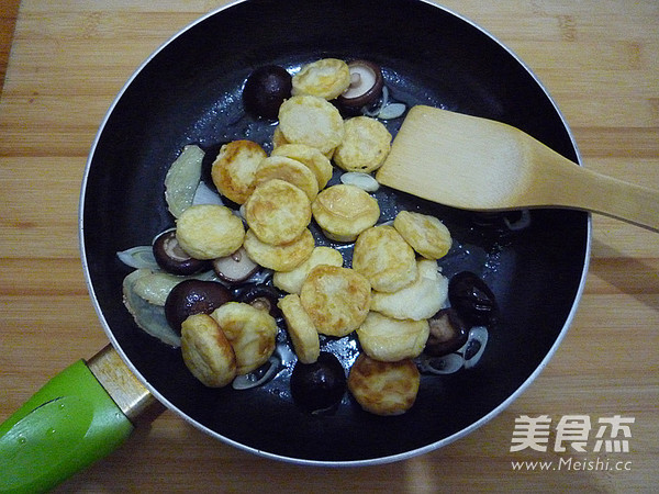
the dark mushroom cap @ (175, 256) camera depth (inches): 14.1
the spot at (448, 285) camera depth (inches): 14.5
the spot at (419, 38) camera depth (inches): 15.6
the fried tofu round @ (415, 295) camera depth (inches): 13.9
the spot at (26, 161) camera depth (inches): 15.4
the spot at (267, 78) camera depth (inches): 15.0
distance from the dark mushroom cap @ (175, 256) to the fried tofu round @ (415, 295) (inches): 5.0
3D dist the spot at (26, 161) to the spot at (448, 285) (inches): 9.8
